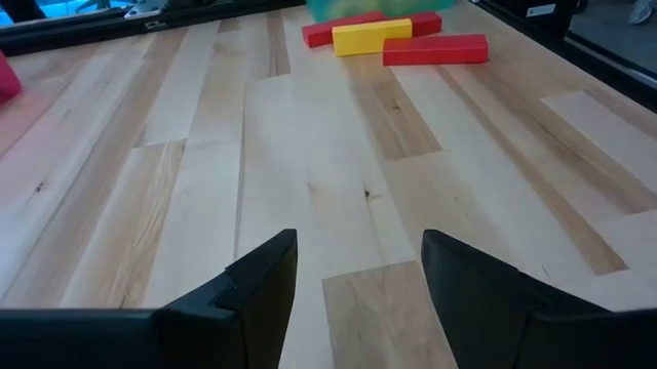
Is the spot at pixel (x=455, y=177) located more distant from the camera compared to the spot at pixel (x=293, y=112)? Write 1 for yes and 0 for no.
0

Find the depth of the spot at pixel (x=353, y=117). I need it in meters. Tell me briefly.
The spot at pixel (x=353, y=117) sits about 0.252 metres away.

So how far is the spot at pixel (x=353, y=117) from the spot at pixel (x=413, y=233) (meters)? Tell me briefly.
Around 0.115 metres.

what depth is the spot at pixel (x=413, y=233) at
I need it in meters. Tell me briefly.
It's 0.170 metres away.

